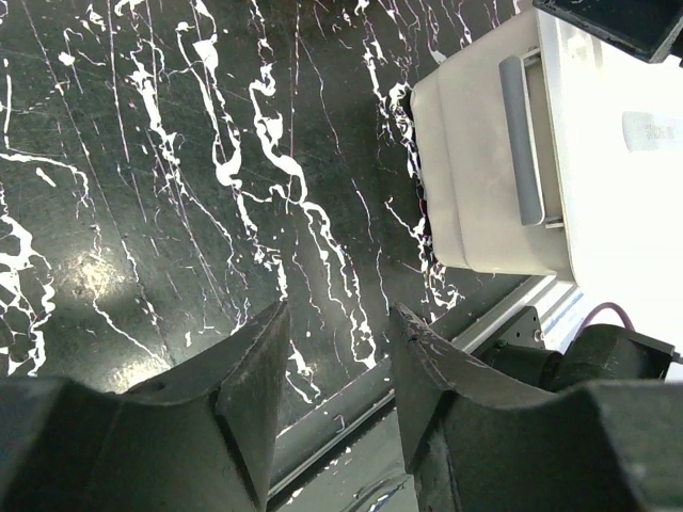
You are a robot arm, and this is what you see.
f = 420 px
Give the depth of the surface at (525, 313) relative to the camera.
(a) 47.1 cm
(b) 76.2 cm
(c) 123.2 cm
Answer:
(a)
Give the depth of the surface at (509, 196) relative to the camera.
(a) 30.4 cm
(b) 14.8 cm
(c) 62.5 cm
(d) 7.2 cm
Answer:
(a)
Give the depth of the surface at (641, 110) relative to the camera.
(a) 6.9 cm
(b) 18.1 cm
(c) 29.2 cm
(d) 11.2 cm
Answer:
(c)
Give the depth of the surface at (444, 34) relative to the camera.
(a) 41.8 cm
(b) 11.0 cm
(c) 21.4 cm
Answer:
(a)
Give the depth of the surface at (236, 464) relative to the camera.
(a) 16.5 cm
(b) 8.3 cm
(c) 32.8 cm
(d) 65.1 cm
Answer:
(b)
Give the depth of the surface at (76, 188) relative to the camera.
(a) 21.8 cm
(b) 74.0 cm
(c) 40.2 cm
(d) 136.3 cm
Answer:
(a)
